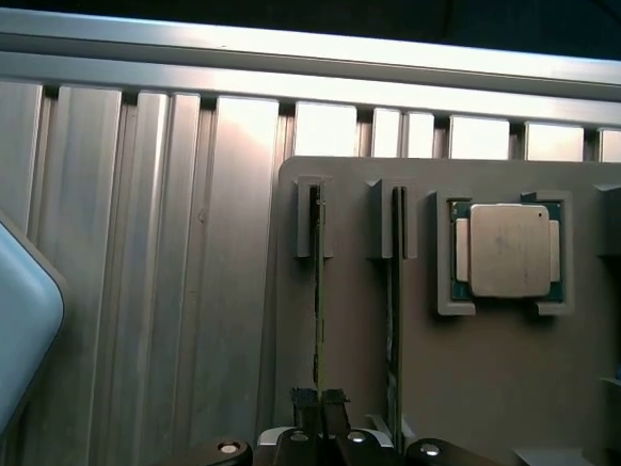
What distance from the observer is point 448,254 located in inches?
7.69

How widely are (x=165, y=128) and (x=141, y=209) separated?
0.043 meters

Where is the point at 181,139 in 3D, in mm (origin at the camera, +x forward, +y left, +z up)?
(209, 64, 47)

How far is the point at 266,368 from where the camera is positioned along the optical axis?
203mm

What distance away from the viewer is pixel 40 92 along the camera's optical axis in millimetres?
205

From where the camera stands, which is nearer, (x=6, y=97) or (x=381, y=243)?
(x=381, y=243)

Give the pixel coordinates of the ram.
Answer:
(318, 289)

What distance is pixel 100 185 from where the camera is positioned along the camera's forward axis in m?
0.204

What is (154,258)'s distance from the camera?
0.669 ft

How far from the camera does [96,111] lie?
8.13 inches

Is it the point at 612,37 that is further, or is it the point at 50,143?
the point at 612,37

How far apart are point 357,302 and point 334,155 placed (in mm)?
74

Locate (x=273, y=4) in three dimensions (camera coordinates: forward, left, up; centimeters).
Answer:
(109.9, 9.6, 59.7)

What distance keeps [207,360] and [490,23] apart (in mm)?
1251

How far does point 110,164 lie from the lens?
0.205 m

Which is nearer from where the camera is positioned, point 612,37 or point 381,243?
point 381,243

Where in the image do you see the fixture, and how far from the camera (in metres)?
(360, 341), 0.200 metres

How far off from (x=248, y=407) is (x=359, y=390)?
0.054m

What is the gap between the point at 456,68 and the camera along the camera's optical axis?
220mm
